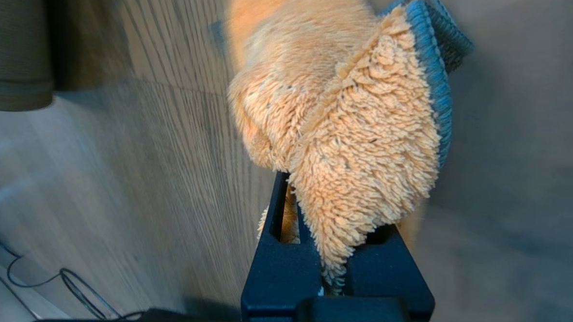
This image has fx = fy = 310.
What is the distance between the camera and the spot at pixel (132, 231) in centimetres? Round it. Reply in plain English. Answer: 47 centimeters.
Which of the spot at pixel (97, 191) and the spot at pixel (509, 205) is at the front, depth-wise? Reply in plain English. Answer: The spot at pixel (509, 205) is nearer the lens.
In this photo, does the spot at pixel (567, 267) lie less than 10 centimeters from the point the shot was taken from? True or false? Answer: false
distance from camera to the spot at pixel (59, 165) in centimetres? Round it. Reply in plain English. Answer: Maybe 48 centimeters.
